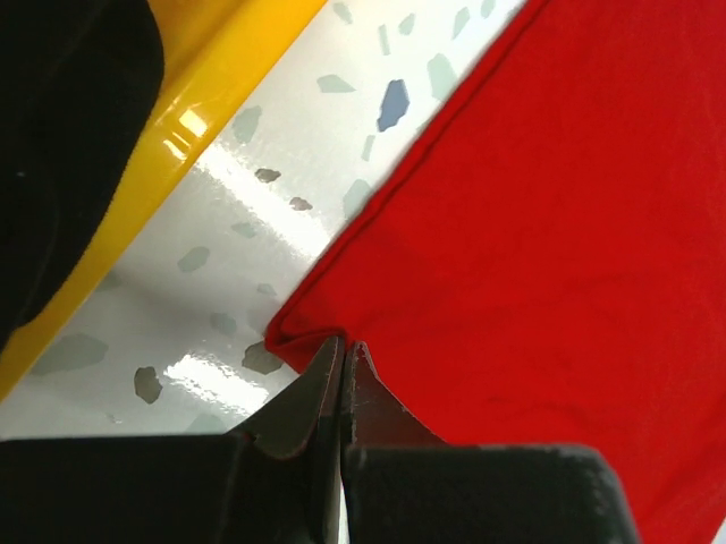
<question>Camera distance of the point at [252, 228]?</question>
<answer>I'd estimate 0.157 m.</answer>
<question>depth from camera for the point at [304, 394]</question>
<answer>Maybe 0.095 m.</answer>
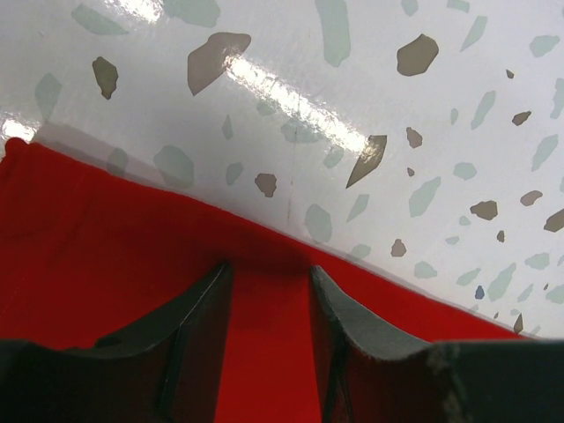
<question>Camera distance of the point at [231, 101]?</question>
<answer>I'd estimate 0.125 m.</answer>
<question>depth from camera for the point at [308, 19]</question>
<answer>Maybe 0.121 m.</answer>
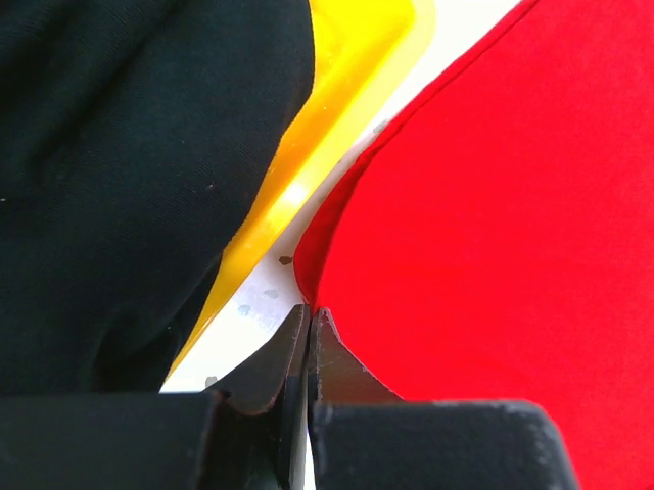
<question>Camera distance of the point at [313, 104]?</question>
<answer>I'd estimate 0.206 m.</answer>
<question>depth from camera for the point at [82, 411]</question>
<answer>Maybe 0.033 m.</answer>
